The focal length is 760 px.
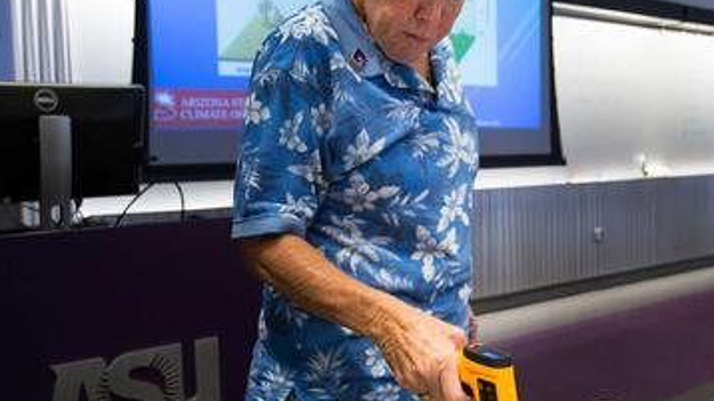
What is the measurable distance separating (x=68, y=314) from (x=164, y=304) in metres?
0.23

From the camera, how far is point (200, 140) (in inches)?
118

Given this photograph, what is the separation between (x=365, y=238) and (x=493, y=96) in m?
3.18

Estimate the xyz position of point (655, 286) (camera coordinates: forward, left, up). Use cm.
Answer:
(487, -197, -57)

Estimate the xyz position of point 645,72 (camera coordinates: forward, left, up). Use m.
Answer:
(4.89, -1.93, 0.85)

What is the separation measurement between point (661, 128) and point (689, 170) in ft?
1.57

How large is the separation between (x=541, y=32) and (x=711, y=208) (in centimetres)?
228

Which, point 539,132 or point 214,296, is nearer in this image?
point 214,296

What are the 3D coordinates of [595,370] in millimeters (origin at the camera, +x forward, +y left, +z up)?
(3250, -1043, -742)

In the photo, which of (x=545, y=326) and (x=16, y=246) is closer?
(x=16, y=246)

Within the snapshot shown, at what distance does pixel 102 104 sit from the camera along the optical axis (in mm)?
2093

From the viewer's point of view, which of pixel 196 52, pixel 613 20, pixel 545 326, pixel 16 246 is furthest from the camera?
pixel 613 20

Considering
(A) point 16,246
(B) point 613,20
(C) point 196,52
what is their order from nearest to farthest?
(A) point 16,246
(C) point 196,52
(B) point 613,20

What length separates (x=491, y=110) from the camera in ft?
12.8

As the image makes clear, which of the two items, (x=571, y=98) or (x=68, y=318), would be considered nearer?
(x=68, y=318)

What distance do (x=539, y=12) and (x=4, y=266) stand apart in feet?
10.1

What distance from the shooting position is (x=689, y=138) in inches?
206

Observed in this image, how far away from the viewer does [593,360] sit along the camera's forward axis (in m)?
3.39

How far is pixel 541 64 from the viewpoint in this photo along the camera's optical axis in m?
4.07

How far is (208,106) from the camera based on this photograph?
9.80ft

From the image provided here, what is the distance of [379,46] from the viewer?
34.2 inches

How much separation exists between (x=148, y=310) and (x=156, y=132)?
3.54 ft

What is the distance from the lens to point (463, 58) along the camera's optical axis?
3703 millimetres
